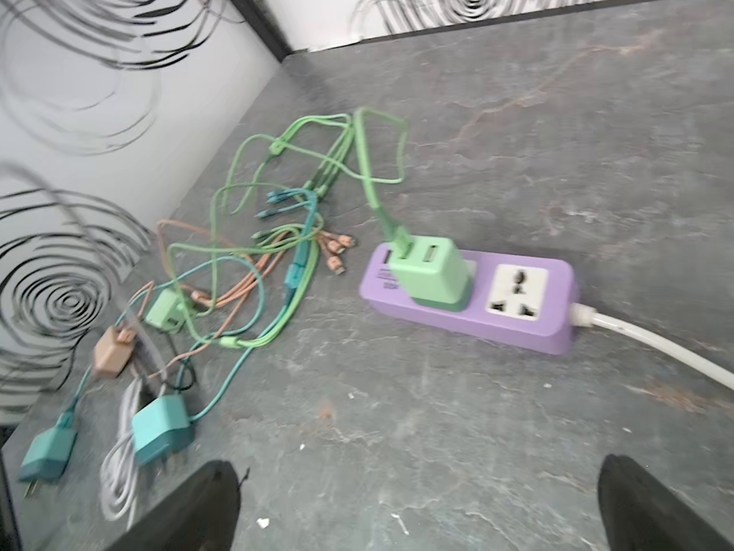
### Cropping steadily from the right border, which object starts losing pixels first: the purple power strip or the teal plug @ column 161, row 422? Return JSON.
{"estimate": "the purple power strip"}

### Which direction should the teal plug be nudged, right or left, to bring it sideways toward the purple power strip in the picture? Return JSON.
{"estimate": "right"}

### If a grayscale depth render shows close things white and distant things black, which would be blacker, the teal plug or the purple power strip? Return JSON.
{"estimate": "the teal plug"}

